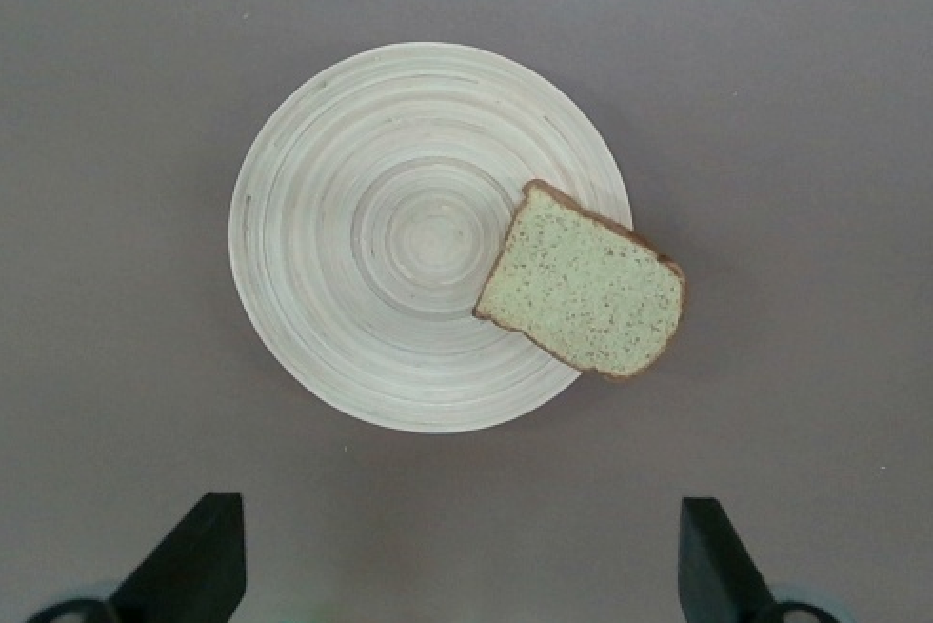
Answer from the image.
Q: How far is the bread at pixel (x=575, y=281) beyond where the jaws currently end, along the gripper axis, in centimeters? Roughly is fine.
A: about 38cm
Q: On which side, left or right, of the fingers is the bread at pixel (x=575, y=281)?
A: right
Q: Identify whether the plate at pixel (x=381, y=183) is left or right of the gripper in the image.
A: left
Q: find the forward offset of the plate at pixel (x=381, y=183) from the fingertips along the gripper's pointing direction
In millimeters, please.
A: about 404mm
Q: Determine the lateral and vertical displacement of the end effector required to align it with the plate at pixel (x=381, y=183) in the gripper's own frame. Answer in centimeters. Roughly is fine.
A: left 9cm, up 6cm
